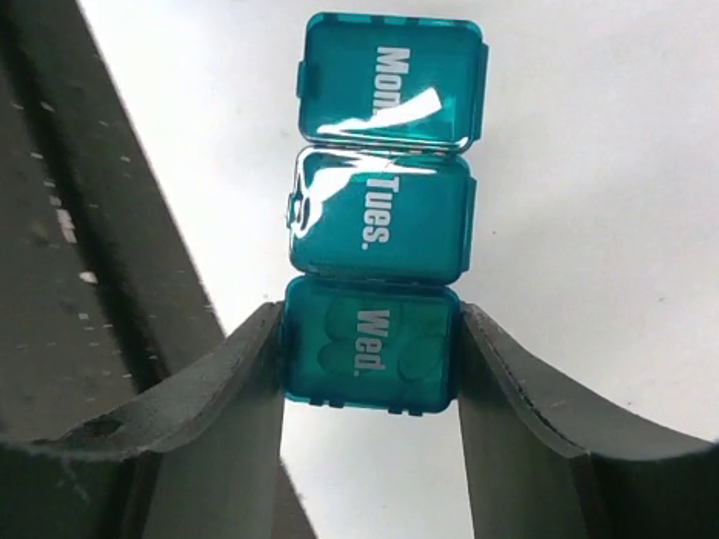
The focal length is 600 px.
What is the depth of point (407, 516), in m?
0.237
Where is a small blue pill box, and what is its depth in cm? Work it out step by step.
Location: (391, 80)
Edges: (299, 75), (484, 88)
Apparent size = sqrt((484 - 299)**2 + (88 - 75)**2) = 185 px
Actual size ~ 4.2 cm
Depth = focal length * actual size / apparent size = 600 * 4.2 / 185 = 13.6 cm
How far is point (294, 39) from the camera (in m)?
0.260
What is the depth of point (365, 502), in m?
0.239
